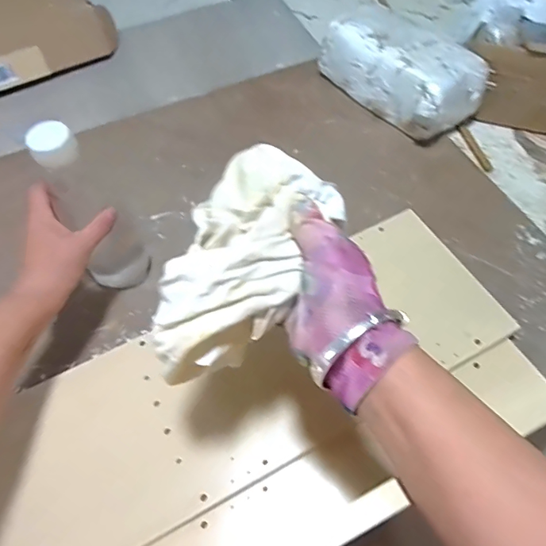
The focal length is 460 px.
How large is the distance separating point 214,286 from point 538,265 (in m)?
0.47

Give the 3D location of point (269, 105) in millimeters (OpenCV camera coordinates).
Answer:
(-6, -284, 784)

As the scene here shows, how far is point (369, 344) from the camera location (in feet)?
0.81

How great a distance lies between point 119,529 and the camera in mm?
426

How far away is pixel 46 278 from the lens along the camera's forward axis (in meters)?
0.43

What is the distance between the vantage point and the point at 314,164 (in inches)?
28.04

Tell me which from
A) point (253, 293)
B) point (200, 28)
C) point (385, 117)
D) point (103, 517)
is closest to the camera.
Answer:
point (253, 293)

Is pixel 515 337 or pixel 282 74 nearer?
pixel 515 337

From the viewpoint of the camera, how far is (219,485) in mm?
437

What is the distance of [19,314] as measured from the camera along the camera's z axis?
16.19 inches

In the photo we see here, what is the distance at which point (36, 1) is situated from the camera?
0.82m

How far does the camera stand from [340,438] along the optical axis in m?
0.46

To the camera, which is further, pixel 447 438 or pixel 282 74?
pixel 282 74

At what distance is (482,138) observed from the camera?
2.420ft

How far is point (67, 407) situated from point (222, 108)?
539 millimetres

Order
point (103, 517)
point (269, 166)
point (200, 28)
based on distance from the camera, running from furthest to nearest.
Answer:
point (200, 28)
point (103, 517)
point (269, 166)

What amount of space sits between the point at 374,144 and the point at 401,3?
1.479 feet

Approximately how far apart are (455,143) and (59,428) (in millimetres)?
682

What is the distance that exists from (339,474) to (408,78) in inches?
21.02

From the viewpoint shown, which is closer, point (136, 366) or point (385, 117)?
point (136, 366)

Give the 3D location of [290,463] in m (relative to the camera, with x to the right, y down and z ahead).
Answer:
(0.017, 0.187, 0.453)

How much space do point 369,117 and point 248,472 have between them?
0.57 meters

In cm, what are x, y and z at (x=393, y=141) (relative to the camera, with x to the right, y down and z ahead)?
(18.9, -20.6, 72.5)
